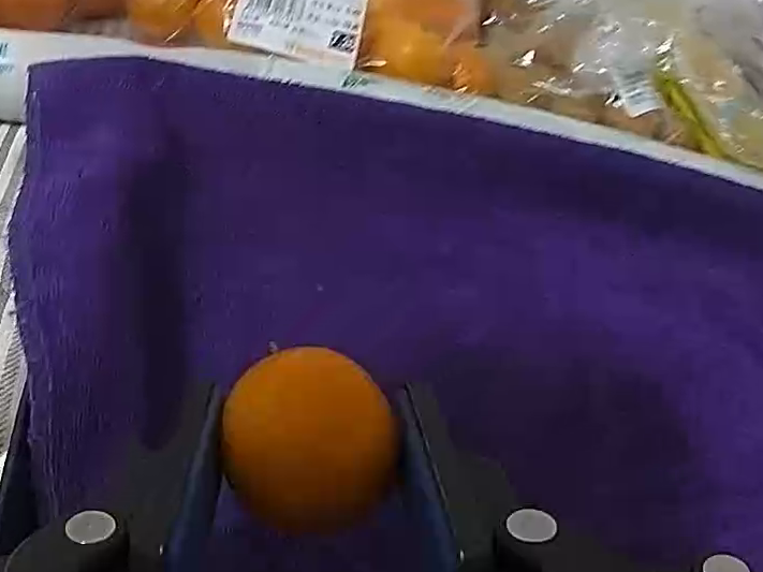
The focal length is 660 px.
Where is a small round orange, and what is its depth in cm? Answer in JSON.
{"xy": [309, 430], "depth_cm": 9.9}
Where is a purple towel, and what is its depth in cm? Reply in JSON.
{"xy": [685, 363], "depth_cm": 20.0}
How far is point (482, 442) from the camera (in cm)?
16.4
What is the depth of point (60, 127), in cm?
16.9
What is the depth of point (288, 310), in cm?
18.2
